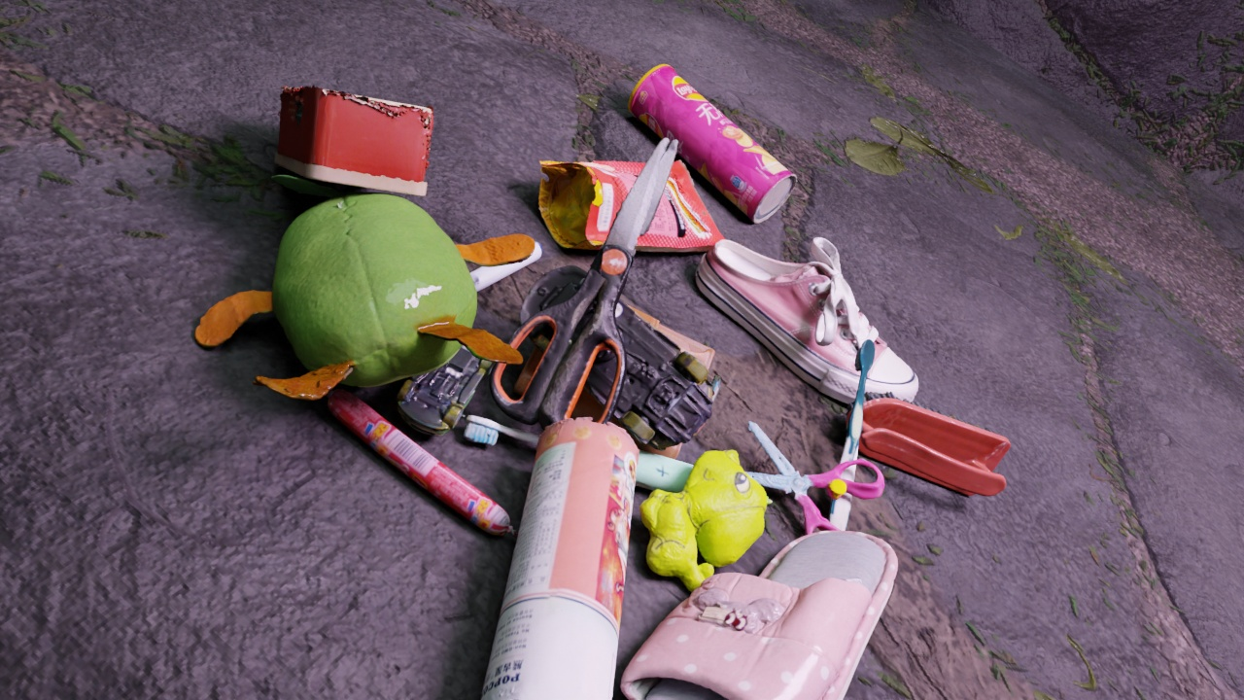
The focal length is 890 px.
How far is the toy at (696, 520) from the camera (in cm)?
61.2
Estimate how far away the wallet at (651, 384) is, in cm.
68.3
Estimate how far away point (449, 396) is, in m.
0.591
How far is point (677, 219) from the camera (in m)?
0.837
